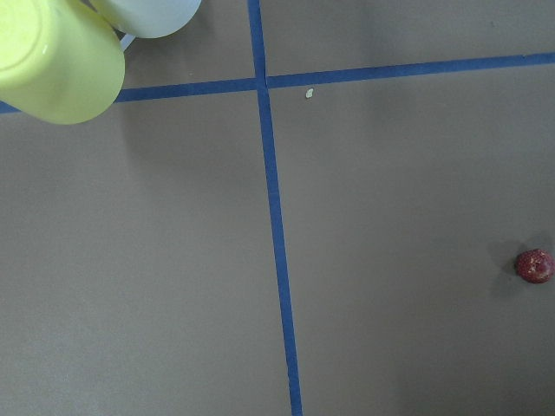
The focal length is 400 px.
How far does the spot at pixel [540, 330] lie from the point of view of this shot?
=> around 38.7 cm
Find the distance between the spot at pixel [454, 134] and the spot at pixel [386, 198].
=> around 8.3 cm
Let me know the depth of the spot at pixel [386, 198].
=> around 36.0 cm
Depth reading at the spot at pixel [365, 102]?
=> around 34.9 cm
